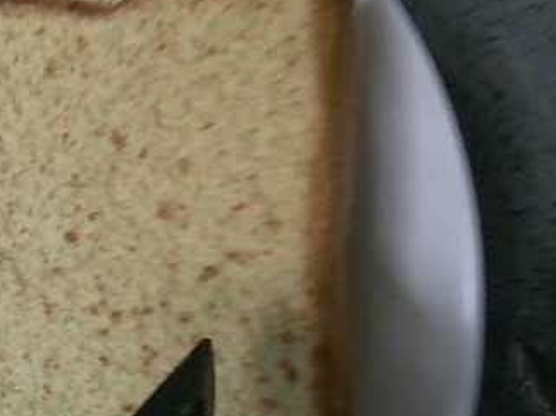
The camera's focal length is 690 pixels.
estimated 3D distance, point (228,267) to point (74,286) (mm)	37
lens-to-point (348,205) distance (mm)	119
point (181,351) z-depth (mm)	127
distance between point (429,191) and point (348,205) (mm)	15
